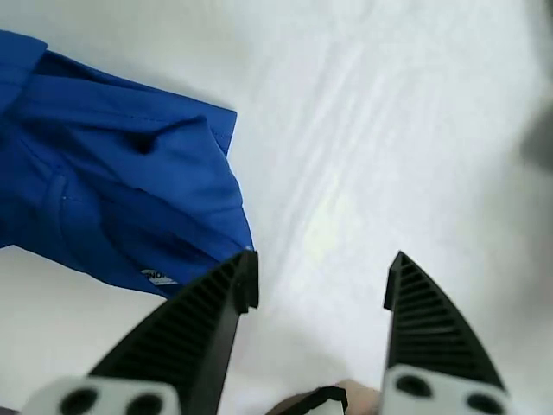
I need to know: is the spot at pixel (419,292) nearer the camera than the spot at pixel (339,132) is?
yes
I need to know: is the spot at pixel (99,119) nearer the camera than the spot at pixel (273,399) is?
yes
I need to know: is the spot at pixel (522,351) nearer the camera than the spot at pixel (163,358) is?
no
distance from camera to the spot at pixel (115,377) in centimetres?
Estimated at 8.0 centimeters.
